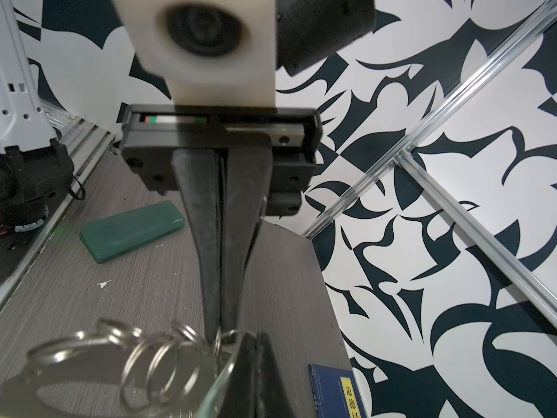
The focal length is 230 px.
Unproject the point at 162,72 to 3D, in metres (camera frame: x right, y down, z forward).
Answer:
(-0.033, -0.036, 0.063)

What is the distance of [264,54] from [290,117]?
6.1 centimetres

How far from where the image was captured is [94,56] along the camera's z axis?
18.98 inches

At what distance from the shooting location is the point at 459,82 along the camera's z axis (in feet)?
2.25

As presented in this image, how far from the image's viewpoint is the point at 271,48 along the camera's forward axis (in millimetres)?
62

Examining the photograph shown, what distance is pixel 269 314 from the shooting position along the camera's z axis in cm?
55.7

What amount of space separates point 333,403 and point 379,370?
175mm

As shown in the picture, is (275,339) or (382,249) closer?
(275,339)

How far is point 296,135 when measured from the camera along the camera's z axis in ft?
0.41

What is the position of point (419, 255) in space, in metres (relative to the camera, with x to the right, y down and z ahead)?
(0.357, 0.114, 0.639)

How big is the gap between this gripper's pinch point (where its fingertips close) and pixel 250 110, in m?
0.10

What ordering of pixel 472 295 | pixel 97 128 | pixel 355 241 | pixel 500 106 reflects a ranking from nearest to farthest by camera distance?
1. pixel 472 295
2. pixel 97 128
3. pixel 500 106
4. pixel 355 241

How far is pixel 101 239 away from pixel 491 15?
37.31 inches

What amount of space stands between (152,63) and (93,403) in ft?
1.32

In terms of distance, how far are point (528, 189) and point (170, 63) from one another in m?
0.70

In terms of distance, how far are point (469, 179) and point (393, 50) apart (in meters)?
0.34

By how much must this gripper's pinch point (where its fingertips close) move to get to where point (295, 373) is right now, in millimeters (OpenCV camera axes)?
(44, 278, 409)

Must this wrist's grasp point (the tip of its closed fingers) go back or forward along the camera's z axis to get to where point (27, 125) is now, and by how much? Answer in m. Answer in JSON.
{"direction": "forward", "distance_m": 0.163}

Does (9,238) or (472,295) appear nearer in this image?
(9,238)

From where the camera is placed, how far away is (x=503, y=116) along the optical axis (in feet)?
2.00

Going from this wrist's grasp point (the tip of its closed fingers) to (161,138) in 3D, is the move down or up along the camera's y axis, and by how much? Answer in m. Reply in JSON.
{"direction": "up", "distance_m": 0.082}

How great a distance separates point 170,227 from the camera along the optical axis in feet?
1.65

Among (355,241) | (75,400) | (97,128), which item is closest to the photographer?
(75,400)

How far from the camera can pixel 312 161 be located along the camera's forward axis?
0.14 m

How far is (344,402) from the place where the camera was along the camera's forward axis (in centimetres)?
52.2

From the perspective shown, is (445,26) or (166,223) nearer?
(166,223)

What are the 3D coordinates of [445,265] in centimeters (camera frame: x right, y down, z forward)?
(38.7, 12.5, 58.9)
